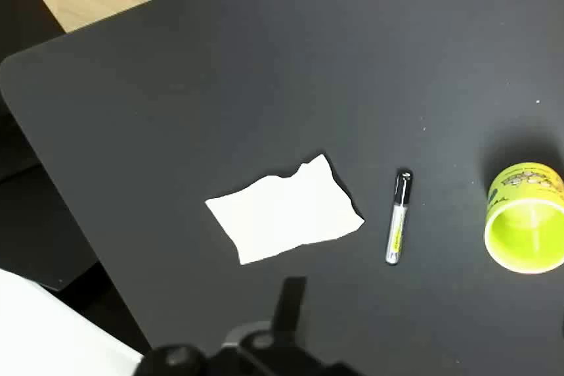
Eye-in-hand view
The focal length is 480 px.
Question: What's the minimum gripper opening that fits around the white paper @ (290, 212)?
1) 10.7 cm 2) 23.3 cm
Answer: 1

